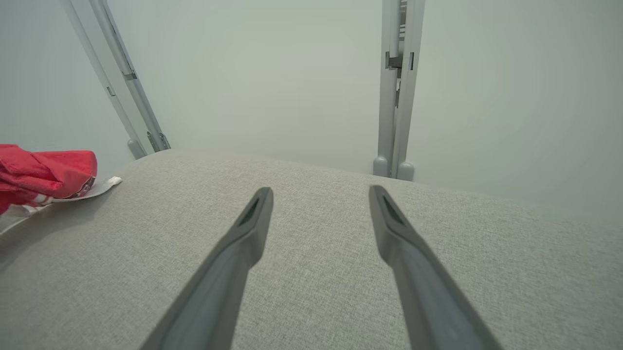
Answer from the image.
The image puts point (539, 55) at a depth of 40 cm.
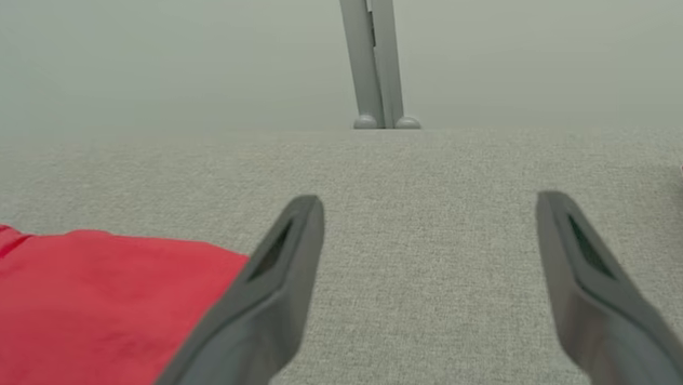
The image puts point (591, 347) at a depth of 8 cm.
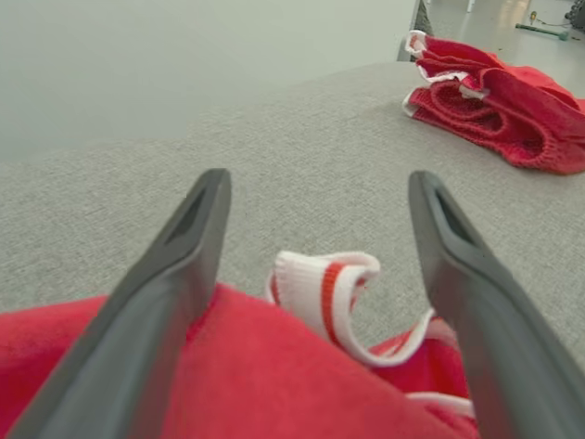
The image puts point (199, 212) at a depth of 9 cm.
